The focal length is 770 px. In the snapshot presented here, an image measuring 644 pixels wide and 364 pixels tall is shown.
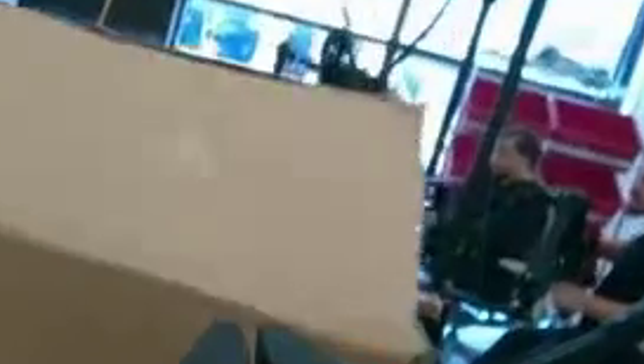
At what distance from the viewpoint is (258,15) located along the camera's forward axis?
3861 mm

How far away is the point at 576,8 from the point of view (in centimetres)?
409.0

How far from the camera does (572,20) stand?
4.088m

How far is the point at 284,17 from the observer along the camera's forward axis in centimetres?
388.4

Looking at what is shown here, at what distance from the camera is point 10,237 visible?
0.173 m

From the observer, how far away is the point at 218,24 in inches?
150.87

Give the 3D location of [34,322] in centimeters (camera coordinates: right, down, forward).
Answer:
(-7.0, 3.4, 17.7)

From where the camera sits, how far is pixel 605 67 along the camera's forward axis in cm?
412.2

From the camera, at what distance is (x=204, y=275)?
18.2cm

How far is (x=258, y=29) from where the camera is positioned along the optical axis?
3.868 m
